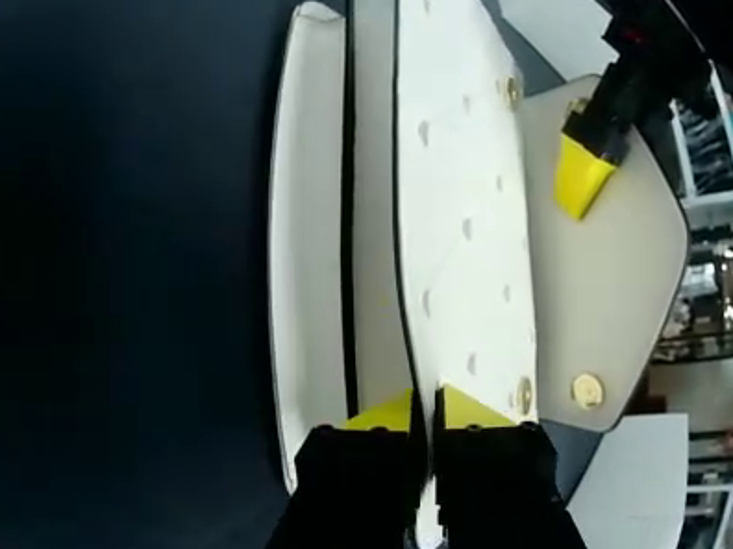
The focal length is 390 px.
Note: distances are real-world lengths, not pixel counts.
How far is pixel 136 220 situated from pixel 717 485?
290.5 centimetres

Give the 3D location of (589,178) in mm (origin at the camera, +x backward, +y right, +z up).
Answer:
(-161, 105, 45)

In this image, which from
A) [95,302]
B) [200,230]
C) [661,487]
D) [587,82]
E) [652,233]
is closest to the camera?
[95,302]

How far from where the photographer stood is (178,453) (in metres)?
0.104

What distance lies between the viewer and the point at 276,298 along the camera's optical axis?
129mm

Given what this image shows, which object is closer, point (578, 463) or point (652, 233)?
point (652, 233)

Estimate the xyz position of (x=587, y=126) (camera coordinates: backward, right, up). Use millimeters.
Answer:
(-150, 100, 68)

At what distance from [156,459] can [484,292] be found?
0.124 meters

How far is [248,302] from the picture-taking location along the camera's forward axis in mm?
129

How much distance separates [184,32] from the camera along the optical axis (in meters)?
0.109

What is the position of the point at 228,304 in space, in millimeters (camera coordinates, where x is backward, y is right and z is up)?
(-123, -45, -10)

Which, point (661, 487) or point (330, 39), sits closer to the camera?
point (330, 39)

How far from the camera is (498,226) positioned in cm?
14.9

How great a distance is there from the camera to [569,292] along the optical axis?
0.590 feet

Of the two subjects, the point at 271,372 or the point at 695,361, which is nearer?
the point at 271,372

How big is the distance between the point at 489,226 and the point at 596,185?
71 mm

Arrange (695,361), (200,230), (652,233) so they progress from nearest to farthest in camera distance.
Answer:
(200,230) < (652,233) < (695,361)

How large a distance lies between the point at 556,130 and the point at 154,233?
7.86 inches

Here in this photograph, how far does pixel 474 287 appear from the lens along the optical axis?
0.129 metres

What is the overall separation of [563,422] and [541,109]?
177mm

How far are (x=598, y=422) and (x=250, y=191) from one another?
18.7 cm

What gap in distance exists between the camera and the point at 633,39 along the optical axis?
11.9cm

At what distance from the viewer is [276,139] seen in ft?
0.441
